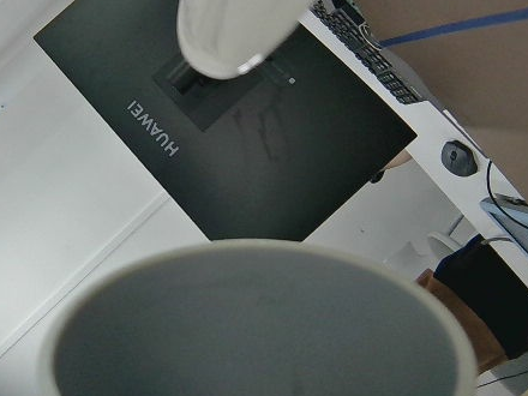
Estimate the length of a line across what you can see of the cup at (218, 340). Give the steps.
Actual size ~ 10.0 cm
Edges: (45, 340), (467, 340)
Size in the image = 467 - 45 = 422 px
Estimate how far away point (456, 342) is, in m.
0.132
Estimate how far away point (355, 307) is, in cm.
14.7
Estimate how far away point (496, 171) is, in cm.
103.2
